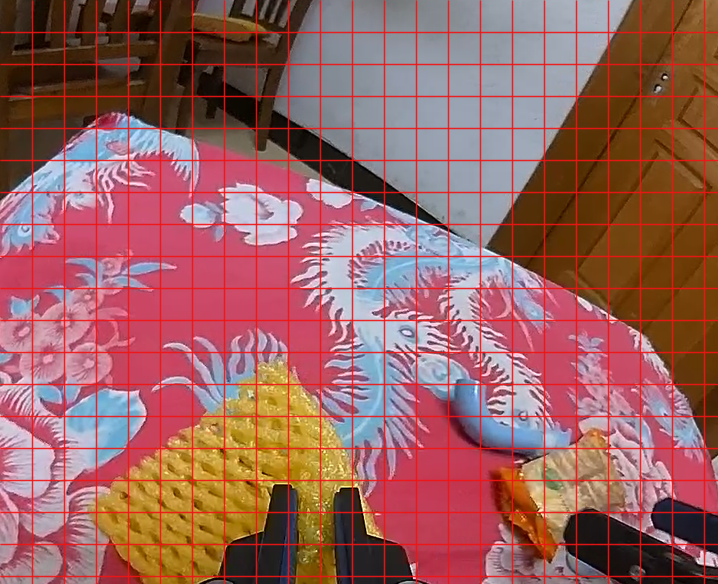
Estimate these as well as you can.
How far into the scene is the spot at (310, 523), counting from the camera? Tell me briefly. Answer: Depth: 4.5 in.
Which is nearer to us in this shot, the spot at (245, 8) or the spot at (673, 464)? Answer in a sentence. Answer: The nearer one is the spot at (673, 464).
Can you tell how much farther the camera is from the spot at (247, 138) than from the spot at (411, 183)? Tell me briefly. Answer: 9.7 in.
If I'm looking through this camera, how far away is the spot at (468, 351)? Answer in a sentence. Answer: The spot at (468, 351) sits about 11.1 in away.
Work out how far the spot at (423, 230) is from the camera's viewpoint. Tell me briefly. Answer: Depth: 15.3 in.
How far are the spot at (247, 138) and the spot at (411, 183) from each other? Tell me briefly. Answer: 28.1 in or so.
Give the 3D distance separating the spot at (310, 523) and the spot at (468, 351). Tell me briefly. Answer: roughly 7.4 in
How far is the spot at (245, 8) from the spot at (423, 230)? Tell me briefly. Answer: Straight line: 66.6 in.
